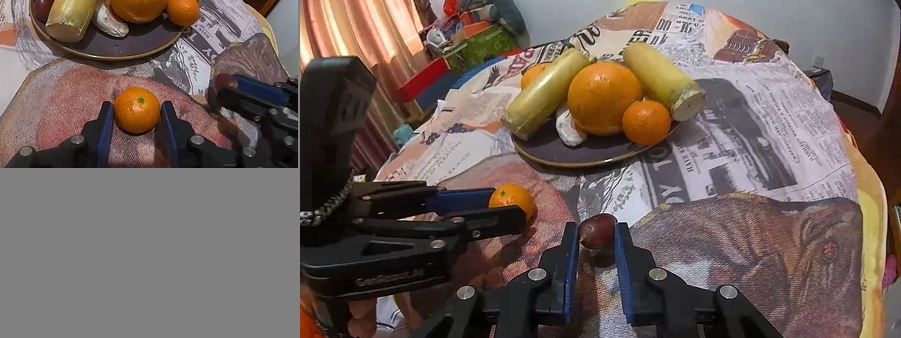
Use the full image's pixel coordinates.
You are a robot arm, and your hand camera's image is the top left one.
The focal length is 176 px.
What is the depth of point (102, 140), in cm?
8.1
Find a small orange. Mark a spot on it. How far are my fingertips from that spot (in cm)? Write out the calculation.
Where the fingertips would meet: pixel (138, 108), depth ≈ 13.1 cm
Small orange: pixel (137, 113), depth ≈ 10.9 cm
Ahead = object depth − fingertip depth = 10.9 − 13.1 = -2.2 cm
Right of the fingertips ≈ -0.1 cm
Down from the fingertips ≈ -0.2 cm
Distance = √(ahead² + right² + down²) = √((-2.2)² + (-0.1)² + (-0.2)²) = 2.2 cm
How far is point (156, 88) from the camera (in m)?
0.15
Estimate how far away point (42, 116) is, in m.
0.11
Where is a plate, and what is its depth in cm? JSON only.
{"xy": [109, 47], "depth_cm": 16.6}
